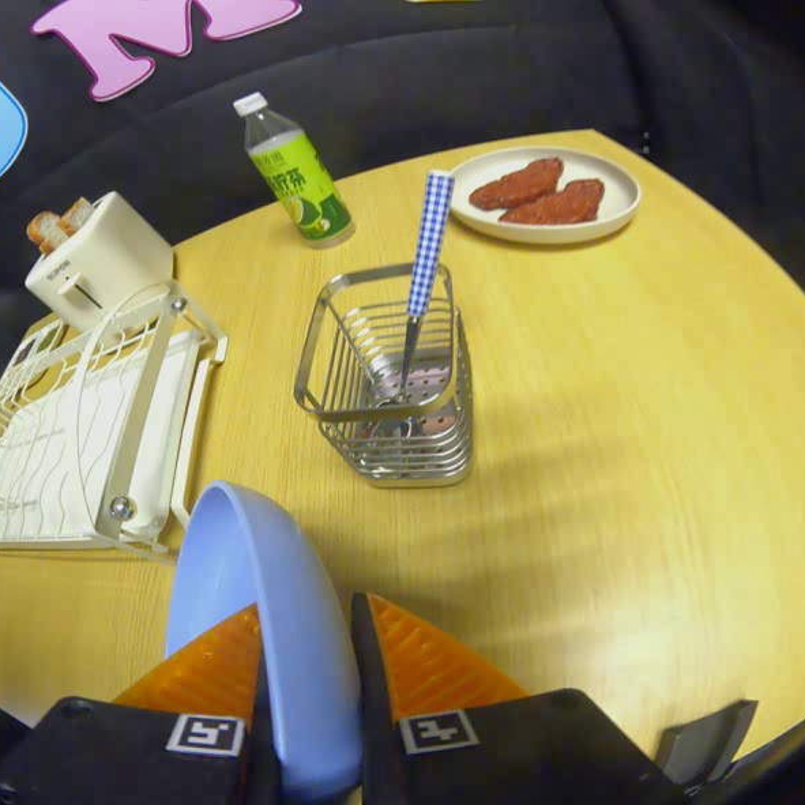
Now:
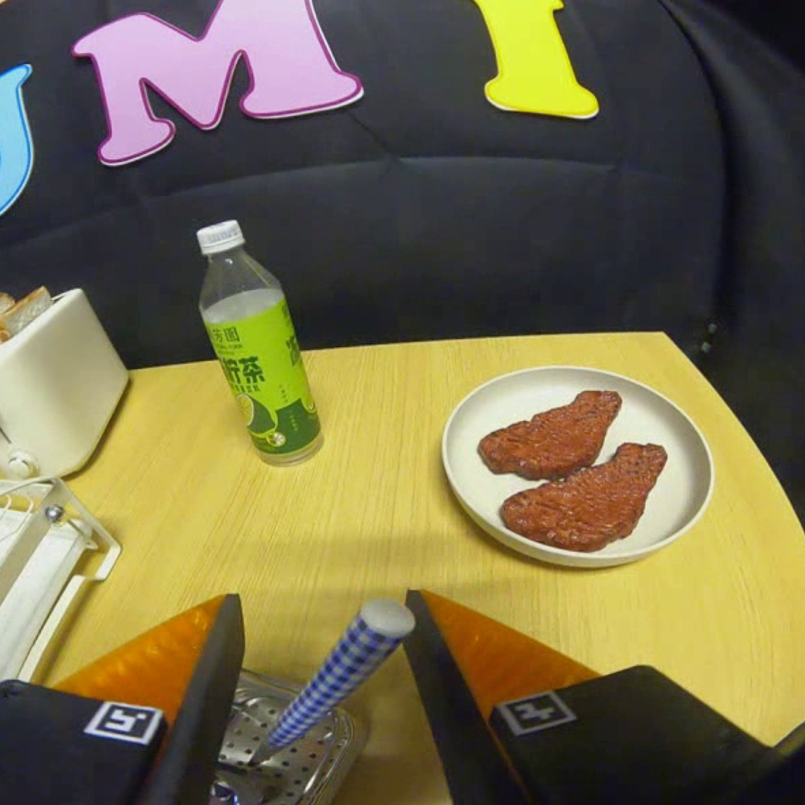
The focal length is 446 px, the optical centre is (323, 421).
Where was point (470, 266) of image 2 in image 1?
[424, 107]
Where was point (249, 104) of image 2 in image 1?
[212, 31]
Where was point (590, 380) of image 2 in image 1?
[535, 153]
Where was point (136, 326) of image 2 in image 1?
[167, 212]
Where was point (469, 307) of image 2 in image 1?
[434, 138]
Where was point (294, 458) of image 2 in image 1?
[338, 240]
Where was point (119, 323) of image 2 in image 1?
[152, 213]
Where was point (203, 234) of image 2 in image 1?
[238, 104]
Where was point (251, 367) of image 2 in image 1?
[295, 175]
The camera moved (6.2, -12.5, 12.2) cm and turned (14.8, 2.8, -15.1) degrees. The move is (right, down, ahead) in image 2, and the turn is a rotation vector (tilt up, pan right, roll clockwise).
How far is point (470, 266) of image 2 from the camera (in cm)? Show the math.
Match in image 1: (424, 107)
Lens distortion: too large to triangulate
Estimated depth ≈ 51.2 cm
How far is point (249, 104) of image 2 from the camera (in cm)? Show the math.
Match in image 1: (212, 31)
Lens distortion: too large to triangulate
Estimated depth ≈ 39.2 cm
